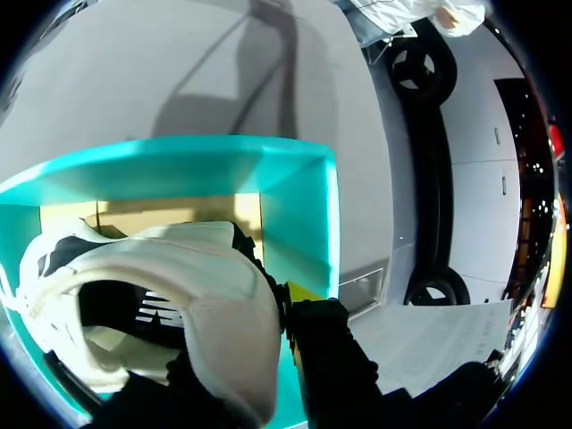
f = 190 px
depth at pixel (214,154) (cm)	8.8
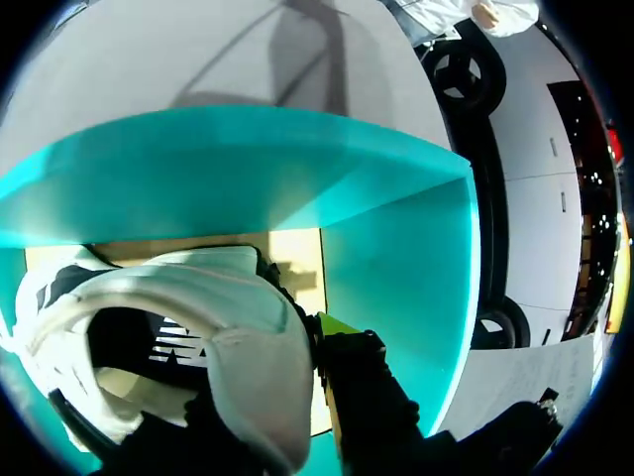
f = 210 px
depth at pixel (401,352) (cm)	9.9
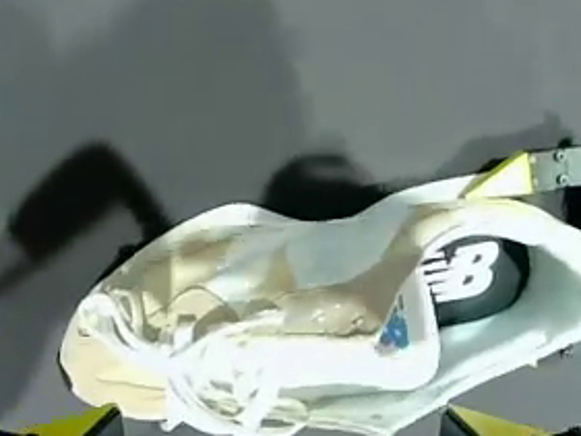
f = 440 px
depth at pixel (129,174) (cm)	25.8
